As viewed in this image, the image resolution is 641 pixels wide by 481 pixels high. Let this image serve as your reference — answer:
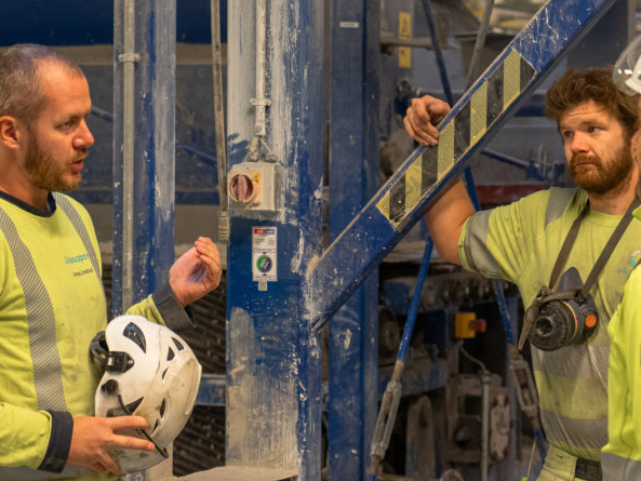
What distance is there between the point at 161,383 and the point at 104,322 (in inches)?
8.7

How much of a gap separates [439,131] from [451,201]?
40 centimetres

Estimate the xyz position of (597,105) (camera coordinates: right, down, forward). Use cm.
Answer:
(73, -36, 361)

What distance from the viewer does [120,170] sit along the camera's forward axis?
416 cm

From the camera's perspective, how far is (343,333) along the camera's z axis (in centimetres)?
456

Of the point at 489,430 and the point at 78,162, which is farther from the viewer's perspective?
the point at 489,430

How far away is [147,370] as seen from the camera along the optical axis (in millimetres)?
3047

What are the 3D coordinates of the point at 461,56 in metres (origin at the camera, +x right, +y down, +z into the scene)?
(1.02, -1.33, 9.97)

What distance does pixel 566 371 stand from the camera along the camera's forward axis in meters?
3.46

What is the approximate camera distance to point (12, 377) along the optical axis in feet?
9.64

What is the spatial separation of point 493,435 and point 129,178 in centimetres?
255

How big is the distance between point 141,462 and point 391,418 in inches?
51.6

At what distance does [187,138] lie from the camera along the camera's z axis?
6.01 metres

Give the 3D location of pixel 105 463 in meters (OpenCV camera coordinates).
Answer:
(-0.46, 0.47, 2.94)

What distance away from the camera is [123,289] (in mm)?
4206

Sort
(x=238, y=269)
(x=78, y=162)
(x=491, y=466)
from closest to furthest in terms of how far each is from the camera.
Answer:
(x=78, y=162)
(x=238, y=269)
(x=491, y=466)

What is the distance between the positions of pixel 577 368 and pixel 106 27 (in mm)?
3439

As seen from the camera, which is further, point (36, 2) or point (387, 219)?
point (36, 2)

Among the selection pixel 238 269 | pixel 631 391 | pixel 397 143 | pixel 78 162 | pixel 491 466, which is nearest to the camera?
pixel 631 391

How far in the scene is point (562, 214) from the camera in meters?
3.65

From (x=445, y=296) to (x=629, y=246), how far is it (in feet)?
7.52

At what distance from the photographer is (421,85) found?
9.38 m

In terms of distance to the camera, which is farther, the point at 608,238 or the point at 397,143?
the point at 397,143
